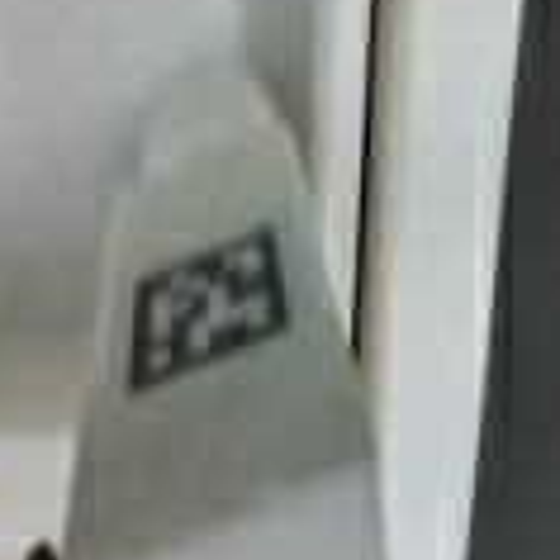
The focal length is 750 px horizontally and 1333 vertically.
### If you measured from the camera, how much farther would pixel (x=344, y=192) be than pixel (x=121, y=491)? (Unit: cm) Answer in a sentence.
Pixel (x=344, y=192) is farther from the camera than pixel (x=121, y=491) by 6 cm.

